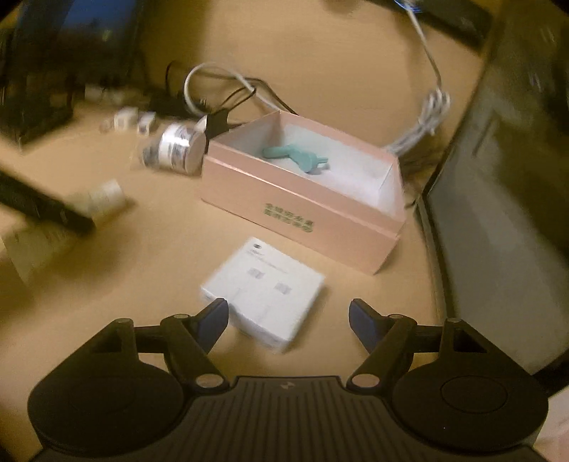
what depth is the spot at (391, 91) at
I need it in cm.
37.5 cm
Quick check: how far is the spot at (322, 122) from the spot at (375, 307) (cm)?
35.1 cm
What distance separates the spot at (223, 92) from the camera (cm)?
45.6 cm
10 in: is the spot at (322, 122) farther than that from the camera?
yes
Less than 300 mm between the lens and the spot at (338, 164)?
no
